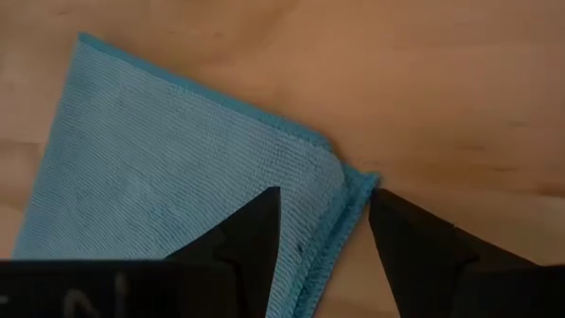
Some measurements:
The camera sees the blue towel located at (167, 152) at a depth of 148 mm.
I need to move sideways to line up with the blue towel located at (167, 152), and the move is 77 mm left.
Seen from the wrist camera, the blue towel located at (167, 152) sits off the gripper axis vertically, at 4 mm up.
